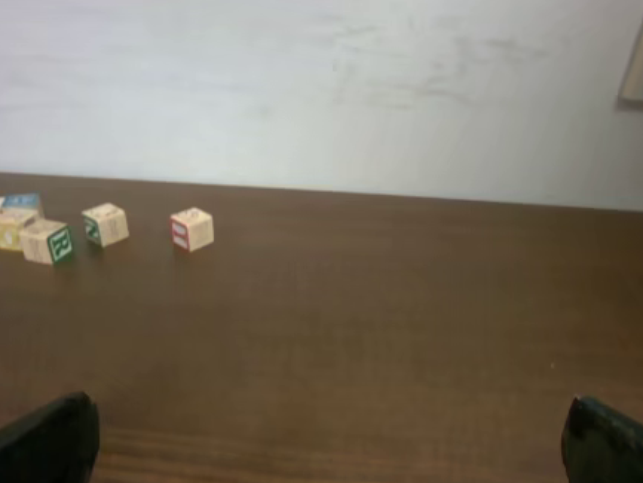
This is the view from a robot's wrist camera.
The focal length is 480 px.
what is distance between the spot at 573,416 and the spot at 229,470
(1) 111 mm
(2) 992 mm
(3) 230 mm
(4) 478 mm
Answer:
3
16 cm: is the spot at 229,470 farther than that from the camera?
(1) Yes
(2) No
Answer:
1
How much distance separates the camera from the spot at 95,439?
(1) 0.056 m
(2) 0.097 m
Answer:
2
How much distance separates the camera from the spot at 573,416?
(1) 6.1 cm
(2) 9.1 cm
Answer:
2
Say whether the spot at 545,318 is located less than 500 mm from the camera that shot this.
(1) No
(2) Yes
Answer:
2
